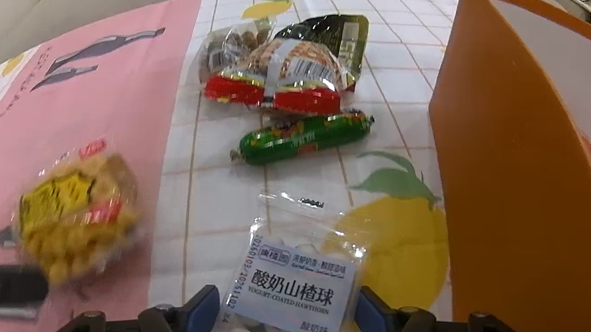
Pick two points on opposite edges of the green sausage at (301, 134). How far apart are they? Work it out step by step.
True size ≈ 2.0 cm
Opposite edges: (298, 120), (306, 152)
Size in the image = √((306 - 298)² + (152 - 120)²) = 33 px
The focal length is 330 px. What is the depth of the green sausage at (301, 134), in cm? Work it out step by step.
Depth = focal length × true size / size in the image = 330 × 2.0 / 33 = 20.0 cm
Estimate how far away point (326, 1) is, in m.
0.348
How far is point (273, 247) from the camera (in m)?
0.141
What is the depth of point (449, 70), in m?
0.181
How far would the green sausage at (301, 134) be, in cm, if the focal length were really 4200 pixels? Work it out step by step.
Depth = focal length × true size / size in the image = 4200 × 2.0 / 33 = 254.5 cm
